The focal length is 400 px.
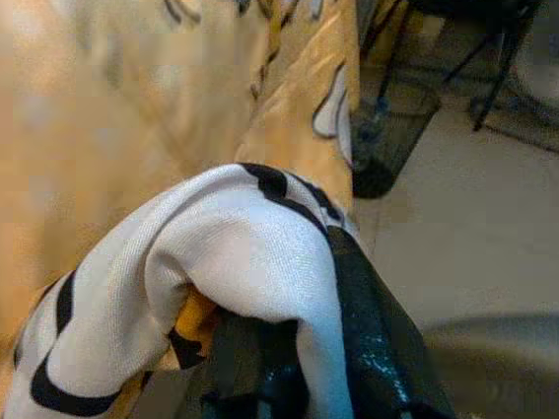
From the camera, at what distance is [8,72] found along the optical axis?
0.137m

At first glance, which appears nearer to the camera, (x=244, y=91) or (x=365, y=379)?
(x=365, y=379)

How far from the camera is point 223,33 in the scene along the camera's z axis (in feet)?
0.884

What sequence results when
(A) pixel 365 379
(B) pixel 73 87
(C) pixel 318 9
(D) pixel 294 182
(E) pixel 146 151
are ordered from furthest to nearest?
(C) pixel 318 9 → (E) pixel 146 151 → (B) pixel 73 87 → (D) pixel 294 182 → (A) pixel 365 379

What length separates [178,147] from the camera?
0.235 meters

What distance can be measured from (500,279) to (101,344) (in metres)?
0.951

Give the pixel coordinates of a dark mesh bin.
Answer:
(393, 132)

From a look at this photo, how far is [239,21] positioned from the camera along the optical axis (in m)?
0.293

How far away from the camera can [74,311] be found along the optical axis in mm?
93

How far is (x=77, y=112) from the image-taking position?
16.2 cm

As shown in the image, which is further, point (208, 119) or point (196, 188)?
point (208, 119)

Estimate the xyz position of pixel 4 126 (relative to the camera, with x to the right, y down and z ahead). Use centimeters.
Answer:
(-9.6, -2.9, 13.7)

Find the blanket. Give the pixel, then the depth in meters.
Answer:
[236, 256], 0.063 meters

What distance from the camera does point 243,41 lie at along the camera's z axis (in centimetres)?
30.2

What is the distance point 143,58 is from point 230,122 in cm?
10.6

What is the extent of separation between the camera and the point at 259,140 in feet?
1.255

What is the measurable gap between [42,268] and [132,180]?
61 mm

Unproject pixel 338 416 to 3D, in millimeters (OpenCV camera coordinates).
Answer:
(8, 30, 58)
